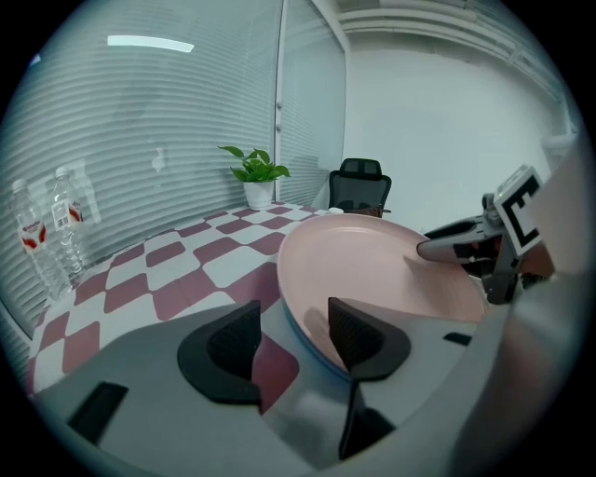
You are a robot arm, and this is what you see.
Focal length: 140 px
**Can you measure the spot at (355, 165) to the spot at (416, 188), in centimeters? Just the number.**
85

**Can you measure the spot at (383, 296) to the spot at (347, 177), in centimeters? Just the number.**
117

**Can you measure the spot at (298, 365) to the spot at (210, 254), in centimeters? Just the number.**
22

